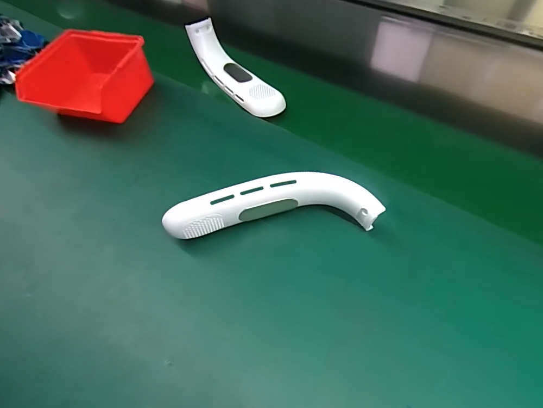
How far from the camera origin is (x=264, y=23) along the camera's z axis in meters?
2.042

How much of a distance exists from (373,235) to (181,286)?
190 mm

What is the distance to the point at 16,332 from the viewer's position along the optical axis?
0.985 feet

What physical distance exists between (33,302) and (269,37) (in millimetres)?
2136

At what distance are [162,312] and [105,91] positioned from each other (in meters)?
0.258

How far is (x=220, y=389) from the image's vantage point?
25.3cm

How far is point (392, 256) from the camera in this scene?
12.33 inches

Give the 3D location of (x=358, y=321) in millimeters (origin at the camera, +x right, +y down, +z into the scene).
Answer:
(73, 98, 281)

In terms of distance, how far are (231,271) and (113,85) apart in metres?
0.262

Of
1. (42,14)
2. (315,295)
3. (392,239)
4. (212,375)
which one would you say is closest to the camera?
(212,375)

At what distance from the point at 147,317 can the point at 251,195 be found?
140 mm

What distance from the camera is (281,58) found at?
86.60 inches

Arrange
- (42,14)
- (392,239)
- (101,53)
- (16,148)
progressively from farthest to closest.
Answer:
(42,14) > (101,53) > (16,148) > (392,239)

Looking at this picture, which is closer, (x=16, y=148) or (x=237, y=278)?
(x=237, y=278)

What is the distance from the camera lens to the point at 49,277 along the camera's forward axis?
0.308 meters

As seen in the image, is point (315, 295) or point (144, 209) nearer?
point (315, 295)

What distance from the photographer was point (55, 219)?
0.331 metres

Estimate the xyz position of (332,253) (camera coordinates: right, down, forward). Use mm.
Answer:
(57, 47, 317)

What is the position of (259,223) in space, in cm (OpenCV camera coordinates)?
(-1.2, 2.0, 34.2)

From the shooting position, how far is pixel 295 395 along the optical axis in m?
0.251

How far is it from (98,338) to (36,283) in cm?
8.7

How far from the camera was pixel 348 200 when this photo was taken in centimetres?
31.4

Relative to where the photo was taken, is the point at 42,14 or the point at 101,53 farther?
the point at 42,14
